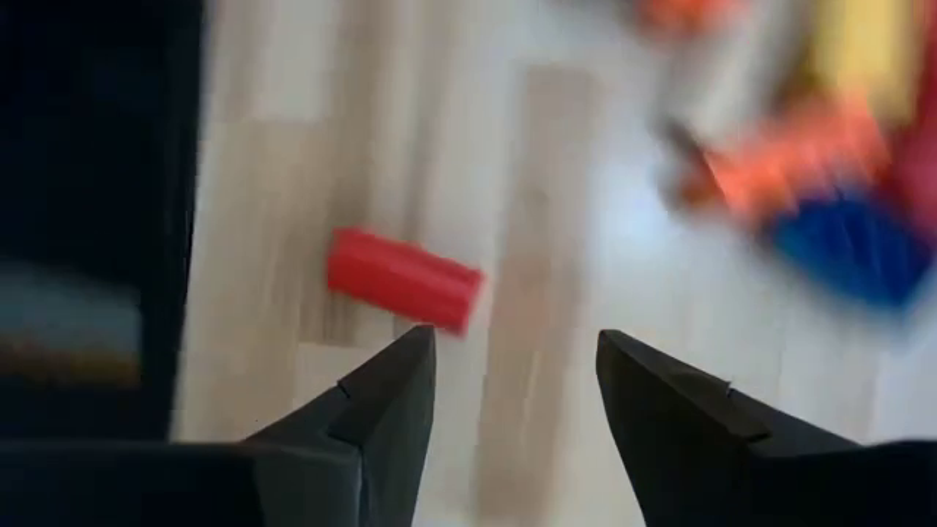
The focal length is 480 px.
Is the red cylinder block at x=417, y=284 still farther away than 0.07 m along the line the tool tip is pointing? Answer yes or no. Yes
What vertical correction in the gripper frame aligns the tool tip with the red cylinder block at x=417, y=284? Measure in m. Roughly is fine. Down: 0.02 m
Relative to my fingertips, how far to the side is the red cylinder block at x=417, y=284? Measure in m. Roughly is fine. Left: 0.03 m
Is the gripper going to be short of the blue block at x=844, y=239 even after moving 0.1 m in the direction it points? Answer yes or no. No
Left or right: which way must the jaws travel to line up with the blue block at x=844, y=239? Right
